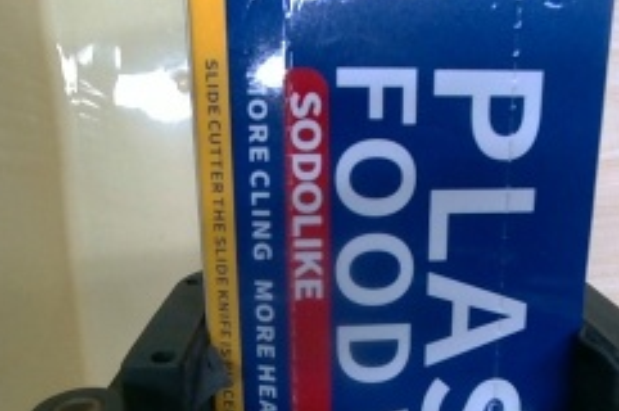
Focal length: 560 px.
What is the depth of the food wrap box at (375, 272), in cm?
8.0
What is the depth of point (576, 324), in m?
0.082
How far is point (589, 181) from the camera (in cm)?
7.8
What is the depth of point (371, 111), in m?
0.074
